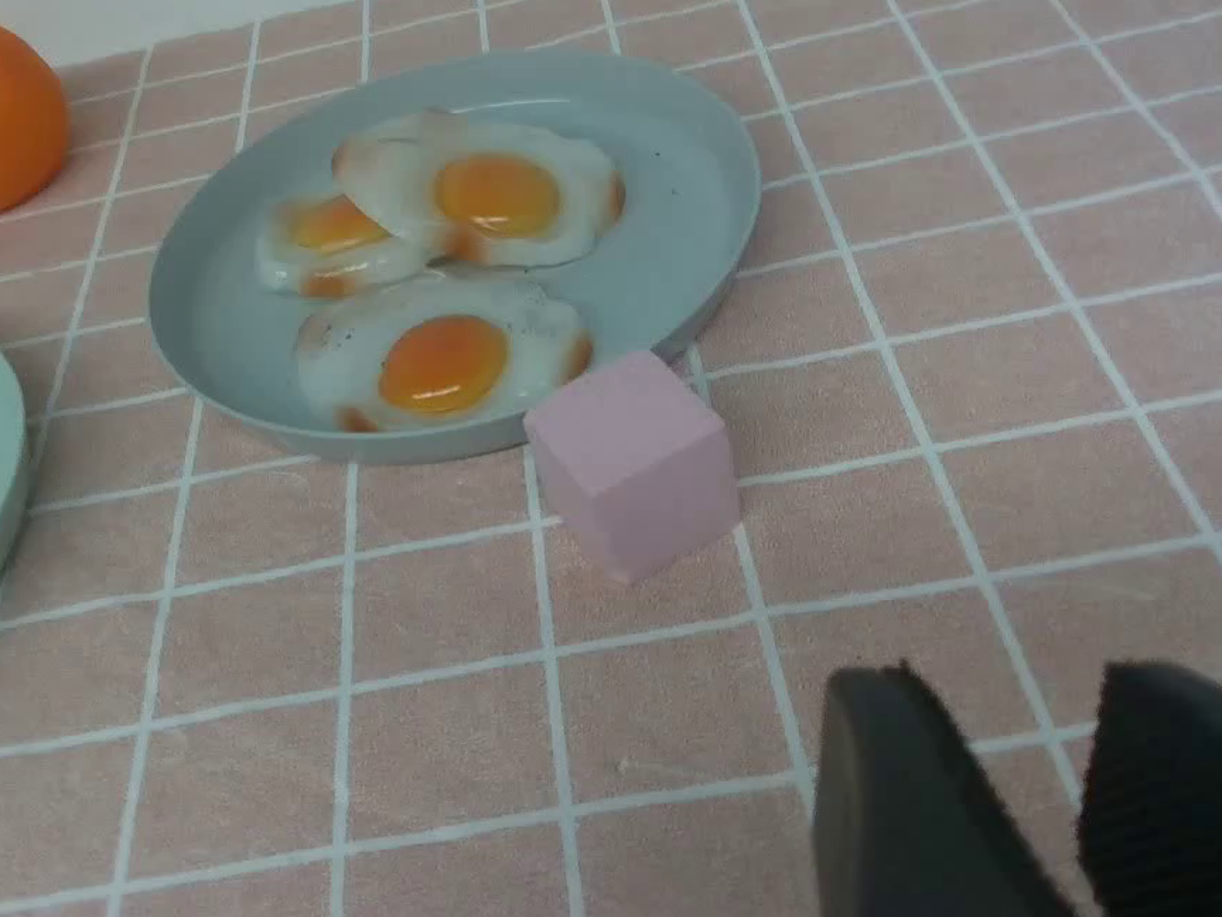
The actual distance between the egg located at (440, 350) and the pink cube located at (628, 439) is close to 9 centimetres.
Lengthwise, the egg located at (440, 350) comes in at around 8 centimetres.
In the depth comparison of the egg located at (440, 350) and the pink cube, the closer one is the pink cube.
